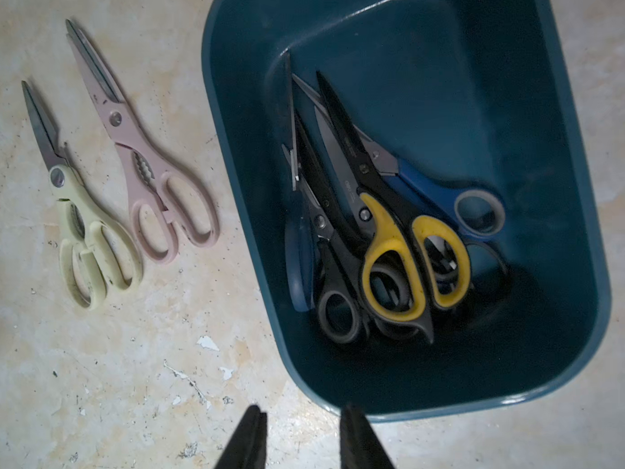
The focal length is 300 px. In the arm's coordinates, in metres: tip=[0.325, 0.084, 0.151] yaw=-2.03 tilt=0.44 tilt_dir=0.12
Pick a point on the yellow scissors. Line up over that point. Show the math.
Yellow scissors: at (404, 227)
Spot straight below the gripper: (330, 312)
Gap right in the image ≈ 0.044 m
Gap up in the image ≈ 0.055 m
Image right, in the arm's axes = (cos(yaw), sin(yaw)) = (cos(-2.03), sin(-2.03)) = (-0.443, -0.896)
Image up, in the arm's axes = (-sin(yaw), cos(yaw)) = (0.896, -0.443)
Move = gap right × image right + gap up × image up = 0.044 × (-0.443, -0.896) + 0.055 × (0.896, -0.443) = (0.030, -0.064) m
Goal = tip + move = (0.325, 0.084) + (0.030, -0.064) = (0.355, 0.020) m
Distance to move = √(0.030² + (-0.064)²) = 0.071 m
Lined up before moving (within 0.02 m)? 0.071 ≥ 0.02, so no
